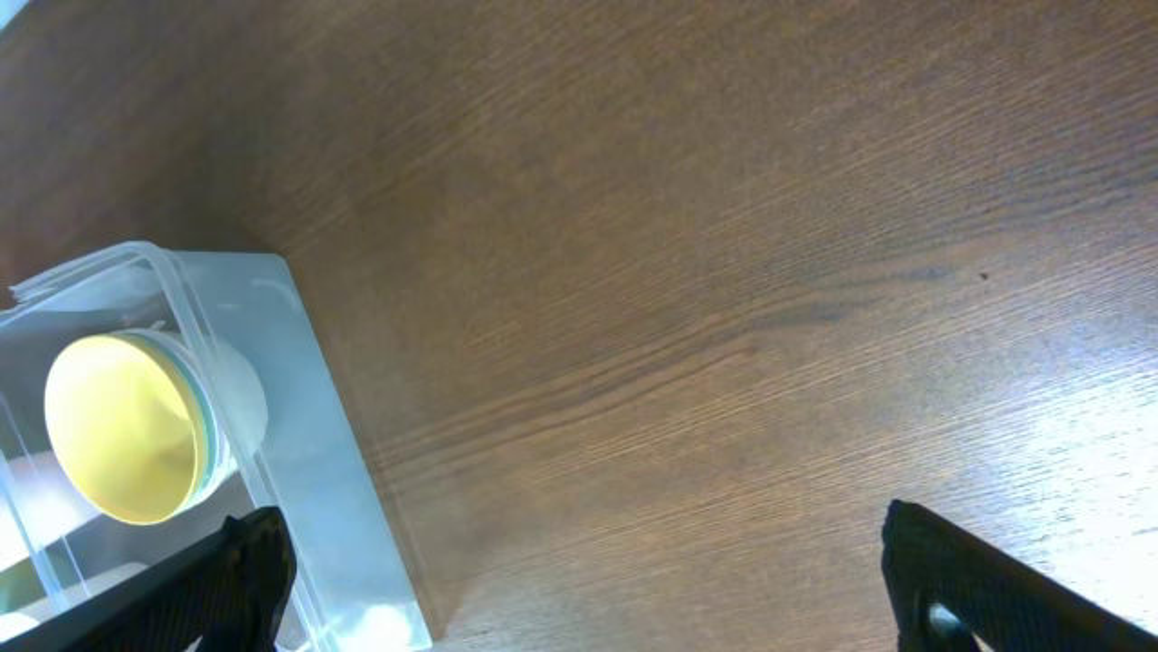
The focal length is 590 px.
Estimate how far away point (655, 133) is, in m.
0.31
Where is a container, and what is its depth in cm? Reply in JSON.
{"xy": [210, 305], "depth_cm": 30.8}
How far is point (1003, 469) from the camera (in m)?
0.29
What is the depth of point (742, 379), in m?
0.32
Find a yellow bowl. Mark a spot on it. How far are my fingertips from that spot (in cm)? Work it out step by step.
Where the fingertips would meet: at (572, 539), depth ≈ 9.5 cm
Yellow bowl: at (122, 410), depth ≈ 35.6 cm
Forward = object depth - fingertip depth = 35.6 - 9.5 = 26.1 cm
Right of the fingertips ≈ -27.6 cm
Down from the fingertips ≈ 1.8 cm
Distance = √(forward² + right² + down²) = √(26.1² + (-27.6)² + 1.8²) = 38.0 cm
